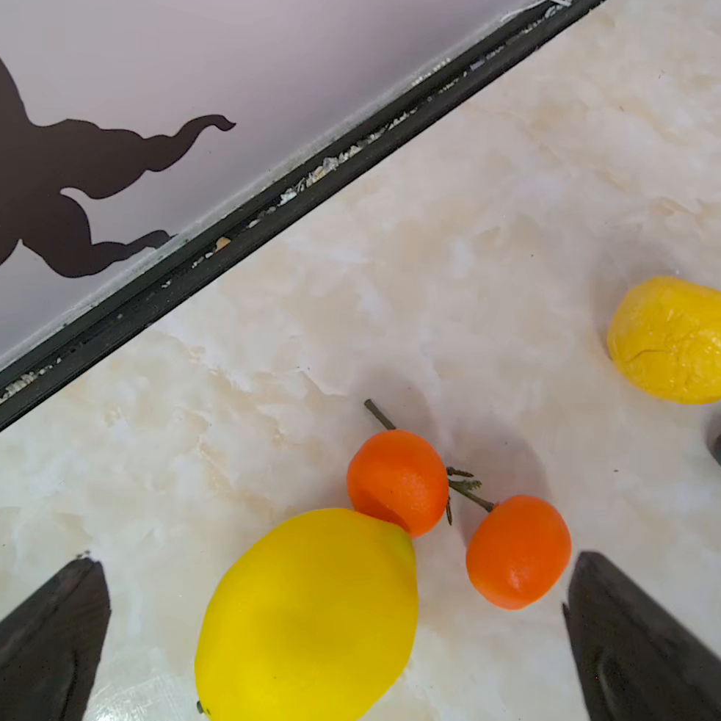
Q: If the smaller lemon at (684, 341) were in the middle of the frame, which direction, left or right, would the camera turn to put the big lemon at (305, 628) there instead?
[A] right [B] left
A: [B]
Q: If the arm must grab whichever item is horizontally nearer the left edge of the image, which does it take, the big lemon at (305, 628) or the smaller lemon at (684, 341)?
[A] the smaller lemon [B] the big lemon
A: [B]
